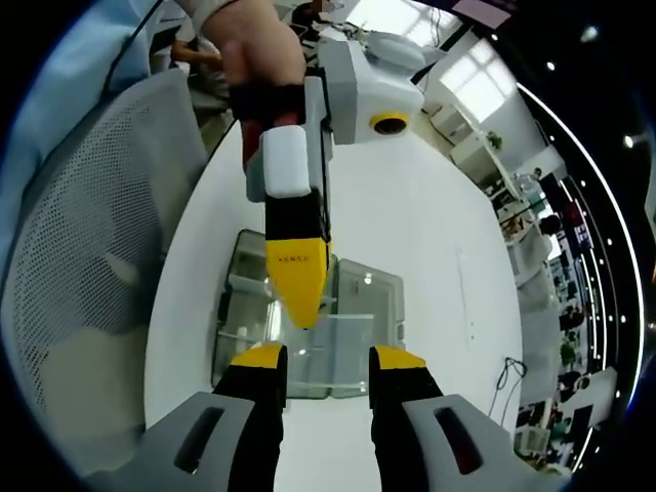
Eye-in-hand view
Q: Work out how far pixel (493,317) is from the camera's viewpoint.
A: 497 mm
Q: From the camera, how far is pixel (499,208)?
A: 2990 mm
Q: Which one is closer to the lens, pixel (440,208) or pixel (487,244), in this image?
A: pixel (440,208)
